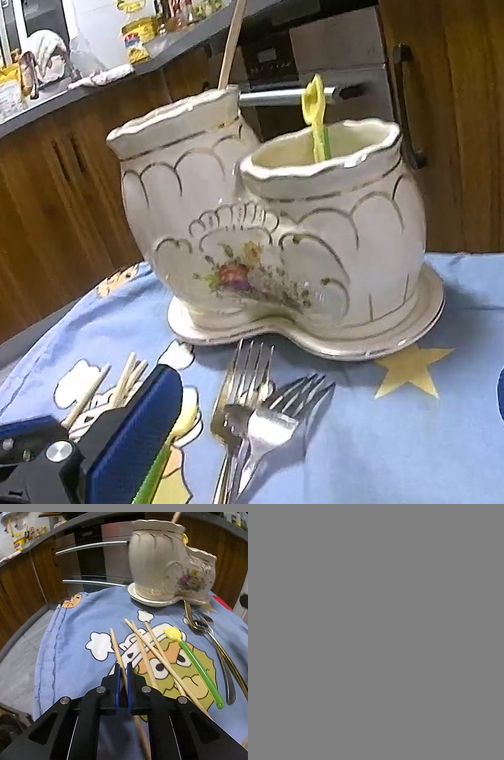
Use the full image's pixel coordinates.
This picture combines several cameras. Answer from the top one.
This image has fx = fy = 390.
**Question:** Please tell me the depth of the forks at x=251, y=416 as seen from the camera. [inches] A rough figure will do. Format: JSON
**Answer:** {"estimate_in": 8}

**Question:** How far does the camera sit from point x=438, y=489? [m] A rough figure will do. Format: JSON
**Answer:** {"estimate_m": 0.13}

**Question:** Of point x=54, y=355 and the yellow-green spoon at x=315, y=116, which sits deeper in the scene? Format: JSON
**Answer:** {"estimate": "point x=54, y=355"}

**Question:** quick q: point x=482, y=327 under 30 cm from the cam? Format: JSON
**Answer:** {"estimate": true}

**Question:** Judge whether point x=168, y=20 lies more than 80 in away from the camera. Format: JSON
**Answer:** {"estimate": false}

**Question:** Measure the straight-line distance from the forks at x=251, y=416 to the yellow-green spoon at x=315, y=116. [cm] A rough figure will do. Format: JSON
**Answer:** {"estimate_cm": 17}

